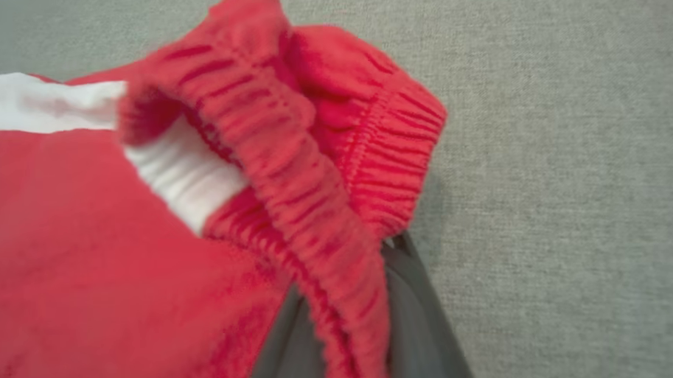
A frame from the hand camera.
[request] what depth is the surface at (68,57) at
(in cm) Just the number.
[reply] 23.5
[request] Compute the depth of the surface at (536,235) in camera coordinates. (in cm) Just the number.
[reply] 11.7
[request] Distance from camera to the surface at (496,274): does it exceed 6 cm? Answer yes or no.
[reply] yes
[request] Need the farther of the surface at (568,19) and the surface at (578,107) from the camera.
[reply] surface at (568,19)
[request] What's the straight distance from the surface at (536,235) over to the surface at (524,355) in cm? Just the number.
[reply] 3.7
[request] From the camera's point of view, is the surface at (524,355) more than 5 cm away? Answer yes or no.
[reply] yes
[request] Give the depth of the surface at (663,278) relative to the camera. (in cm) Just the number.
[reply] 10.4
